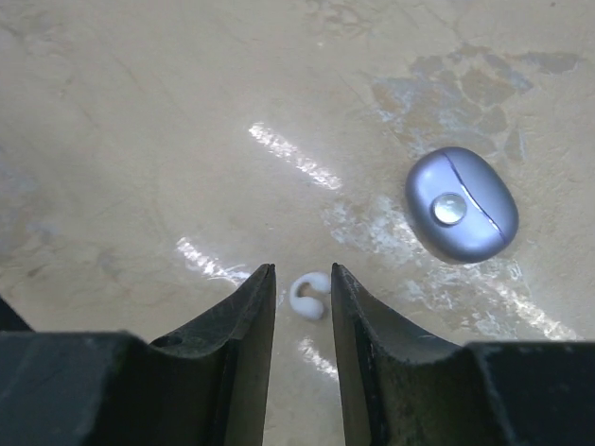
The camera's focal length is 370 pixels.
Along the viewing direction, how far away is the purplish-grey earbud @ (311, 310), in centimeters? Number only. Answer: 21.9
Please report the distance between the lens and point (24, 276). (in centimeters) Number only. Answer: 26.7
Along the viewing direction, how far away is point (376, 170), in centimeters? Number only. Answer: 22.3
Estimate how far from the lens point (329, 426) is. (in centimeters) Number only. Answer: 20.9
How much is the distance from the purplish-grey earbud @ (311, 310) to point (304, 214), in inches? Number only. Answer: 2.3
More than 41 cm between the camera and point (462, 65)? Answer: No
